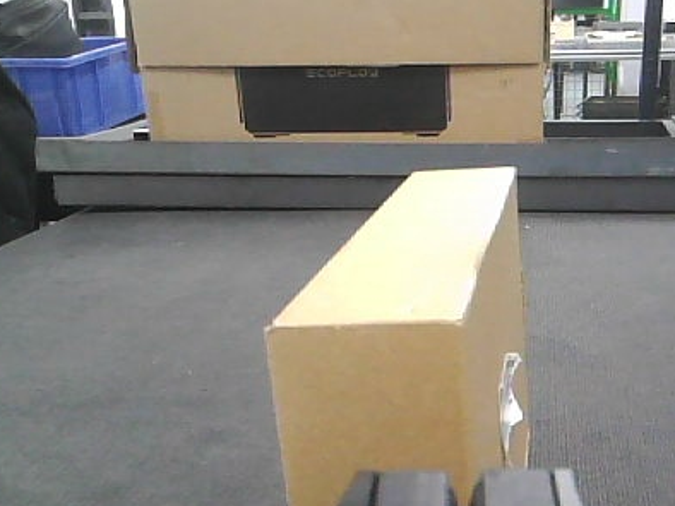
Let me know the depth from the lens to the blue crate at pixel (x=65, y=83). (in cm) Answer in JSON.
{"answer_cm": 159.0}

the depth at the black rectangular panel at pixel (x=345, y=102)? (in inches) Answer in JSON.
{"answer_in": 38.2}

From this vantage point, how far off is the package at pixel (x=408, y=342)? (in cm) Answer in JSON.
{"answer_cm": 20.3}

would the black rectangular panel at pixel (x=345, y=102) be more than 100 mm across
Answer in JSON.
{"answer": false}

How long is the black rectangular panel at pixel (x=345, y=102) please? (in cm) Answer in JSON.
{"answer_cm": 24.0}

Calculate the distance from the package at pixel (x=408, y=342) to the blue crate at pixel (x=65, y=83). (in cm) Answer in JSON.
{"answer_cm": 160.0}

